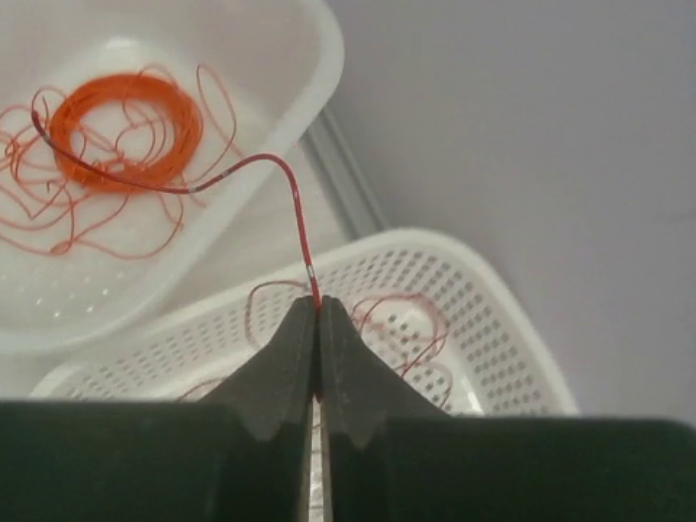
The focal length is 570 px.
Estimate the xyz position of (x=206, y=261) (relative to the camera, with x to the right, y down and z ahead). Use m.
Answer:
(-0.120, 0.000, 0.475)

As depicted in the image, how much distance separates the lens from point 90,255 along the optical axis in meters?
0.458

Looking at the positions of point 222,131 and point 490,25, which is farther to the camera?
point 222,131

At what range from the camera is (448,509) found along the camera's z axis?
3.0cm

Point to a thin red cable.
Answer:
[280,161]

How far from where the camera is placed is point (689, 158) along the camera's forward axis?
0.904ft

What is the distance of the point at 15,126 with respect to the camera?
0.482 meters

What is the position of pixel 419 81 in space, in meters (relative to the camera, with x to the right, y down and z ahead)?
(0.057, -0.144, 0.454)

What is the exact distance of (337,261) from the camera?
0.417 meters

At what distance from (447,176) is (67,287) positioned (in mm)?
321

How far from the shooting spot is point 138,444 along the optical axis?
32mm

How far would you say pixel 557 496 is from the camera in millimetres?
31

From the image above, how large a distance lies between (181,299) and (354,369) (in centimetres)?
38.4

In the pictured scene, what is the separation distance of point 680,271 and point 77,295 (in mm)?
416

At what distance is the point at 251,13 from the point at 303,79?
0.272 ft

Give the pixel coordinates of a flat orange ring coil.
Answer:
[121,125]

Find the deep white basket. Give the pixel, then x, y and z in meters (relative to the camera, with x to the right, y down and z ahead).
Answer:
[289, 9], at (-0.047, -0.199, 0.439)

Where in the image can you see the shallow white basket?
(492, 284)

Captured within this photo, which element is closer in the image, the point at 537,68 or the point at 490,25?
the point at 537,68

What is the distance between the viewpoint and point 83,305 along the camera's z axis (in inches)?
17.36

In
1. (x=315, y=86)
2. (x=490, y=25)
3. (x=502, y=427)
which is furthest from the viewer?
(x=315, y=86)
